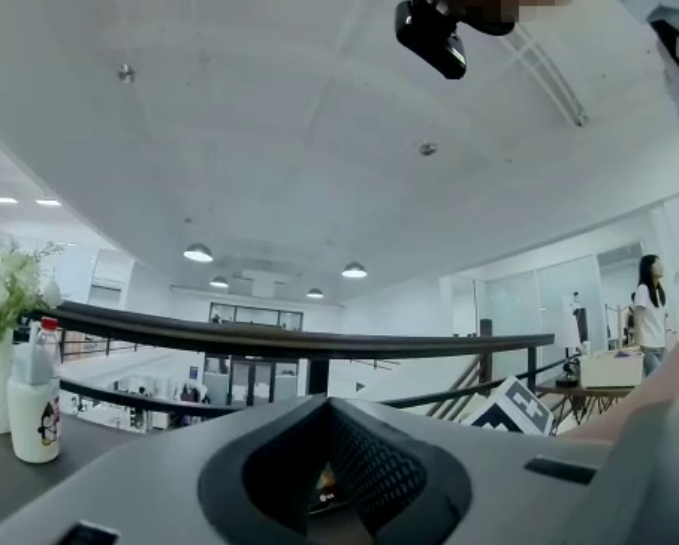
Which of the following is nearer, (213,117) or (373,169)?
(213,117)

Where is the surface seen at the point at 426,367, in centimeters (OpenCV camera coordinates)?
(114.9, 123.1, 270.4)

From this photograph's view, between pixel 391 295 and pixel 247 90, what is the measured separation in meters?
4.97

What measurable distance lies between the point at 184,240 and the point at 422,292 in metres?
6.05

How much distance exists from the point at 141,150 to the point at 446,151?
4.63 metres

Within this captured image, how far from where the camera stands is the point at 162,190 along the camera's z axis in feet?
11.57

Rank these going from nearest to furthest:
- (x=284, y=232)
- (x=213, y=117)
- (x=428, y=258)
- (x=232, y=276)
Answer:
(x=213, y=117) → (x=428, y=258) → (x=284, y=232) → (x=232, y=276)

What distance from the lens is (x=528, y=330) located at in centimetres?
376.9

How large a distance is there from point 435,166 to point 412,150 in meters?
0.54

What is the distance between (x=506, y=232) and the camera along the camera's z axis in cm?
273.1

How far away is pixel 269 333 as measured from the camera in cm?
57.7

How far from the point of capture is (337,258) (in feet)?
20.86

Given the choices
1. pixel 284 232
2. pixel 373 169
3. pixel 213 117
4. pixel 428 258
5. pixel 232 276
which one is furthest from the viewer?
pixel 232 276

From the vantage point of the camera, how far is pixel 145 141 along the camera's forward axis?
2.46 metres

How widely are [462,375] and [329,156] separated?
3700 millimetres

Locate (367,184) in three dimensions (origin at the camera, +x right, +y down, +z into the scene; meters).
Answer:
(0.482, -1.514, 3.754)

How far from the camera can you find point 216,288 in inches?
240.25

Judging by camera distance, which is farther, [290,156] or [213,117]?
[290,156]

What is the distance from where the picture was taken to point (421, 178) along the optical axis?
3.51 m

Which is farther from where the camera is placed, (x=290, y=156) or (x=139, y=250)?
(x=139, y=250)

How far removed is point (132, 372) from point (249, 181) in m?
4.64

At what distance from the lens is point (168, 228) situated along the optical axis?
15.070 feet

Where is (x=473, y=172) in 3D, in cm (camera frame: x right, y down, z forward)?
(216.7, -162.0, 321.7)
